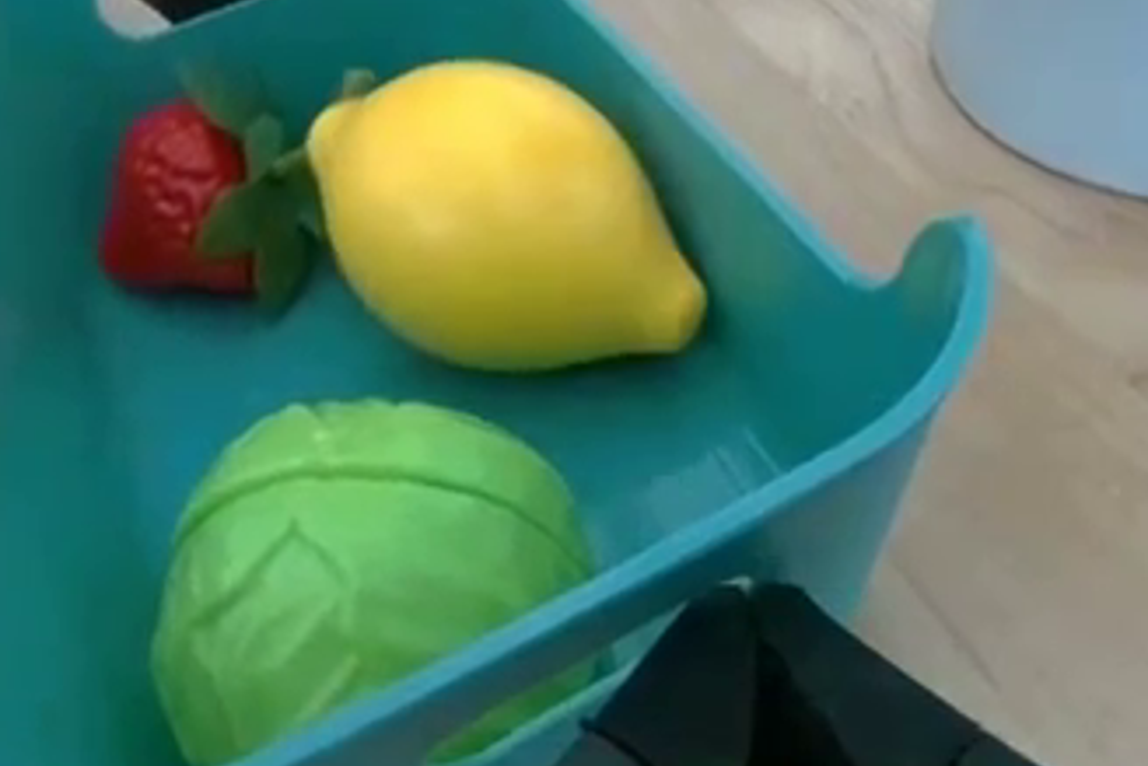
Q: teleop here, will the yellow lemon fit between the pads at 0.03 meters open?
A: No
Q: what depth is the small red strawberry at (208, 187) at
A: 0.19 meters
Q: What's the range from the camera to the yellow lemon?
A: 0.16 meters
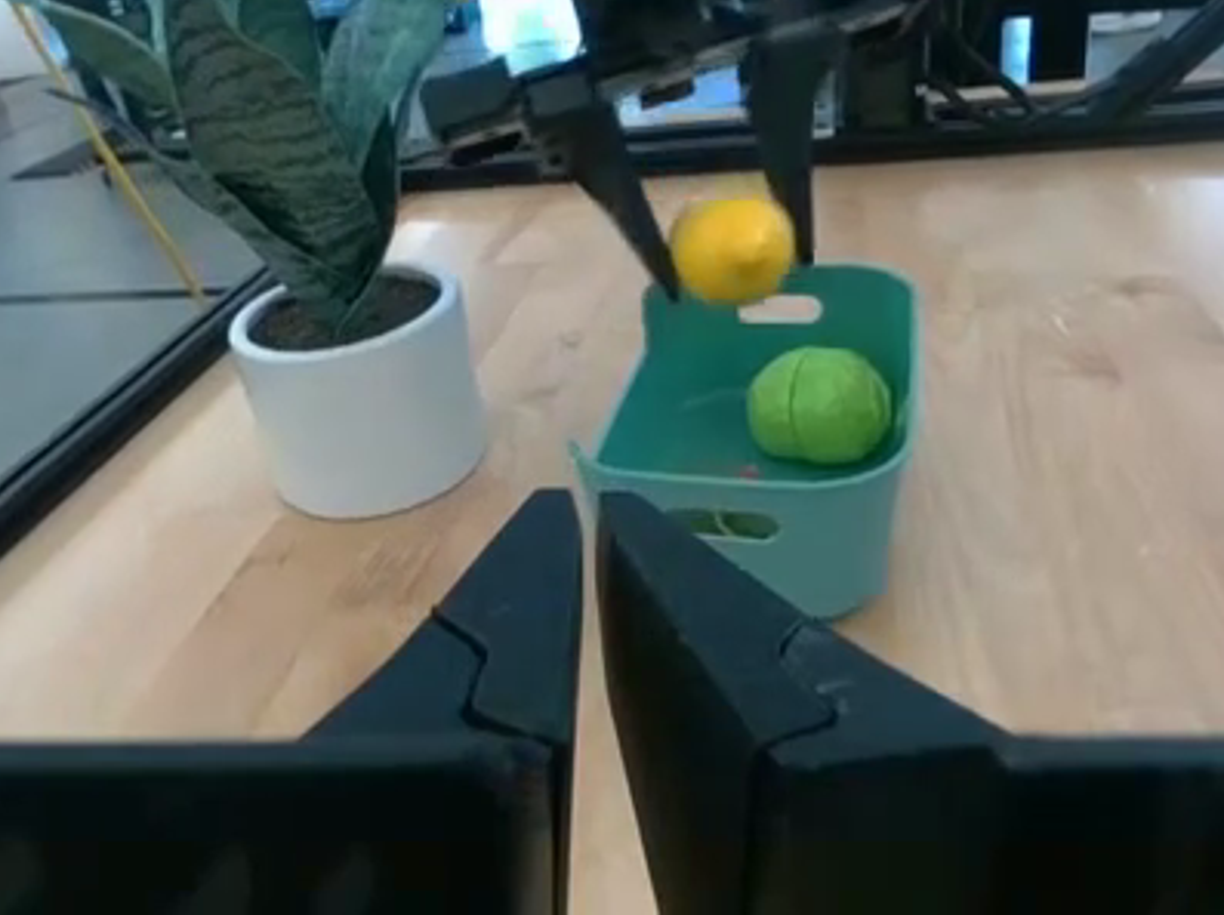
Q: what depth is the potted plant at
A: 0.39 meters
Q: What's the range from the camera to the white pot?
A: 0.38 meters
